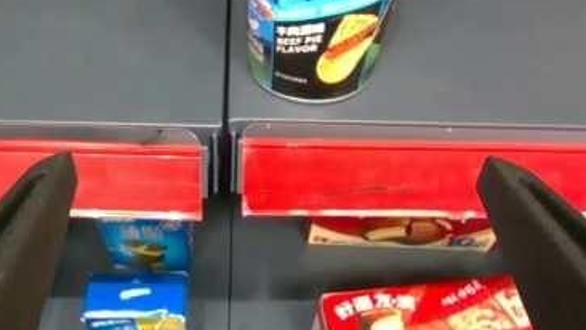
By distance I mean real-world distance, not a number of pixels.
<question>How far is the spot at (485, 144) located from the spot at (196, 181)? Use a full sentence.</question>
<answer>The vector from the spot at (485, 144) to the spot at (196, 181) has a length of 5.4in.</answer>
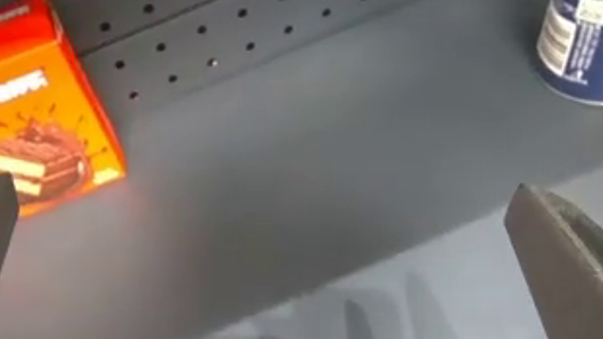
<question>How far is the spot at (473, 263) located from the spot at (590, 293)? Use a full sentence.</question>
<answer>The vector from the spot at (473, 263) to the spot at (590, 293) has a length of 8.3in.</answer>
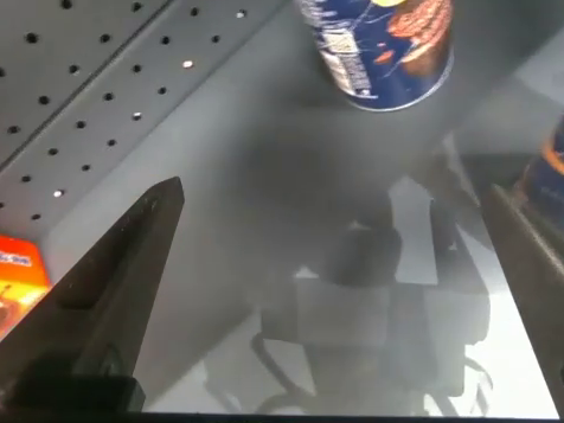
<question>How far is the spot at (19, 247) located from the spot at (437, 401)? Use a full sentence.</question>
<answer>The vector from the spot at (19, 247) to the spot at (437, 401) has a length of 10.7in.</answer>
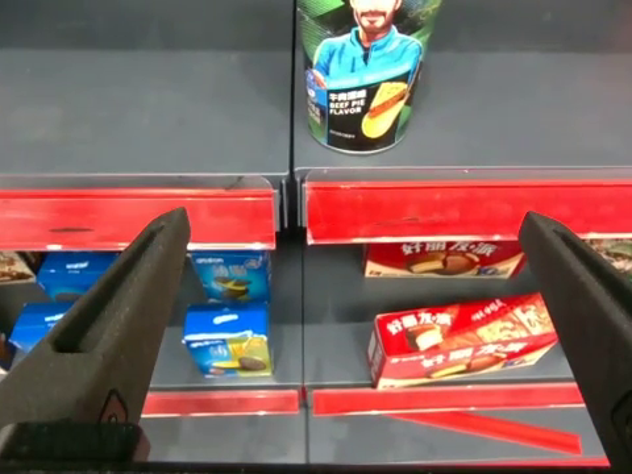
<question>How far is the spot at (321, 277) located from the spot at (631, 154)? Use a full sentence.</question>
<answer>The vector from the spot at (321, 277) to the spot at (631, 154) has a length of 17.4in.</answer>
